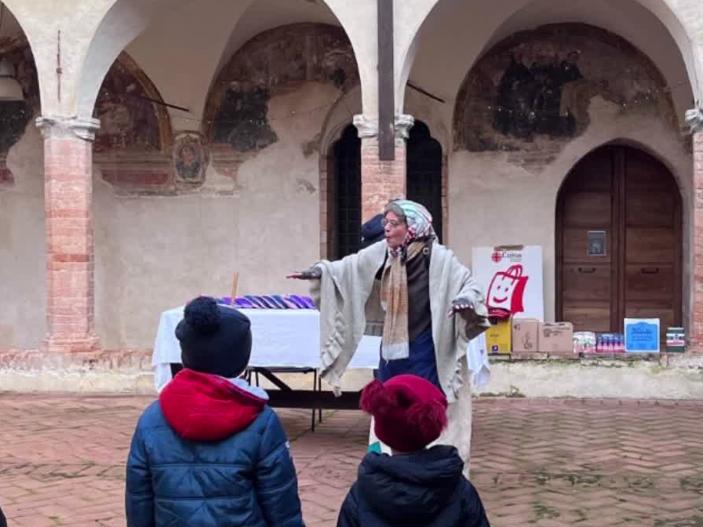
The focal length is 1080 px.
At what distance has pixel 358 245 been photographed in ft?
45.4

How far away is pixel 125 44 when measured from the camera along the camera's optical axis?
36.8 feet

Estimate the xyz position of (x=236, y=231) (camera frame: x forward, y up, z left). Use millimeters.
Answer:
(13928, 411, 1456)

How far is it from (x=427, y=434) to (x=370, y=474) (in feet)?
0.54

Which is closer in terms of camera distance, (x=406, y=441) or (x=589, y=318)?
(x=406, y=441)

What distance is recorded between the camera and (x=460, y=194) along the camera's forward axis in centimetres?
1347

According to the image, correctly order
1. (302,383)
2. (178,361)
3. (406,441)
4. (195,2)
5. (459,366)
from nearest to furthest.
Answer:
(406,441) → (459,366) → (178,361) → (302,383) → (195,2)

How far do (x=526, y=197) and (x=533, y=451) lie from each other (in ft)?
20.8

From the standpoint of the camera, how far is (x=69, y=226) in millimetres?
10853

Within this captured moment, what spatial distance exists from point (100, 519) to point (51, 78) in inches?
235

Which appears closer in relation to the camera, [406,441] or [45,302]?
[406,441]

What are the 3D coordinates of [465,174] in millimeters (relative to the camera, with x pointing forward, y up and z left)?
(13444, 1121, -1440)

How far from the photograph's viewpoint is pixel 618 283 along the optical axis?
534 inches

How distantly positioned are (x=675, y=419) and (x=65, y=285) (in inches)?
233

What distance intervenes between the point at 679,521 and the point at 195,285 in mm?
9305

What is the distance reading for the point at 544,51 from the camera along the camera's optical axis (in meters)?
13.3

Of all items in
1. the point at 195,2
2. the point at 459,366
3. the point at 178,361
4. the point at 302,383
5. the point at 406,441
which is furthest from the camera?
the point at 195,2

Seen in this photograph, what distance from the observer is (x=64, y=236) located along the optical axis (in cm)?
1084

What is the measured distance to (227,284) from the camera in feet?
45.9

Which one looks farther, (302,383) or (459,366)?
(302,383)

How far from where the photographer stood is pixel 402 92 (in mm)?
10305

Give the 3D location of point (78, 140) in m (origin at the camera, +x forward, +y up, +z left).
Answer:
(10.95, 1.23, 2.70)

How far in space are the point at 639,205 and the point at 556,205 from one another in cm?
108
